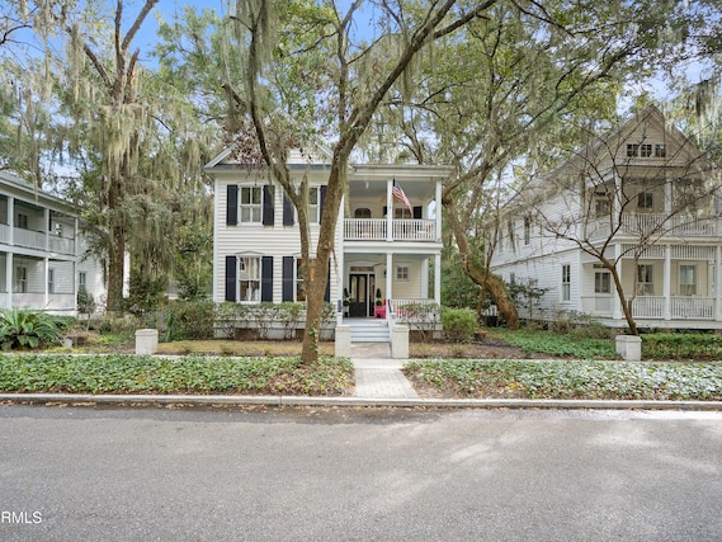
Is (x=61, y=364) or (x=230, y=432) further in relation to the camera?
(x=61, y=364)

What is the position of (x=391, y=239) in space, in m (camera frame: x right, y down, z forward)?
(1.09, -1.15, 14.87)

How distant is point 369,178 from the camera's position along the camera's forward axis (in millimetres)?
14964

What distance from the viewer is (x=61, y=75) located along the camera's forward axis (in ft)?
41.9

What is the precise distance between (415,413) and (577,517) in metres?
3.11

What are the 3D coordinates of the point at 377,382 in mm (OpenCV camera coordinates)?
(307, 2113, 7760)

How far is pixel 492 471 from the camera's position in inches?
159

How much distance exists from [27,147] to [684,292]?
2669 centimetres

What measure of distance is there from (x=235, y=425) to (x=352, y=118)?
5624 millimetres

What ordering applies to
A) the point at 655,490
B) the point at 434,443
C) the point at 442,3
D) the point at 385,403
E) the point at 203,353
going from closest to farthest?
the point at 655,490, the point at 434,443, the point at 385,403, the point at 442,3, the point at 203,353

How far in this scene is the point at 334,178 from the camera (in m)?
7.70

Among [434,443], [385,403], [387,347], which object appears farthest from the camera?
[387,347]

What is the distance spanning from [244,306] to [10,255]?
1123 cm

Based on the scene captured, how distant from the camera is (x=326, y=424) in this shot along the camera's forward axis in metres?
5.50

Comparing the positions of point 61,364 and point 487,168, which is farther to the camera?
point 487,168

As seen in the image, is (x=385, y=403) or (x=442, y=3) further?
(x=442, y=3)

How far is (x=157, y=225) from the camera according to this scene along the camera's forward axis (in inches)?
609

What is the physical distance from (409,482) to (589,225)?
1579 centimetres

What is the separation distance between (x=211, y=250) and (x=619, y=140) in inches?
676

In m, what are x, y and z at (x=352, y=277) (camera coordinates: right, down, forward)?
(-0.40, 0.28, 17.75)

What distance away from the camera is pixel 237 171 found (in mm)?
14557

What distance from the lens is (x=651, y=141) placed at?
15970mm

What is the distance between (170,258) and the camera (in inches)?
659
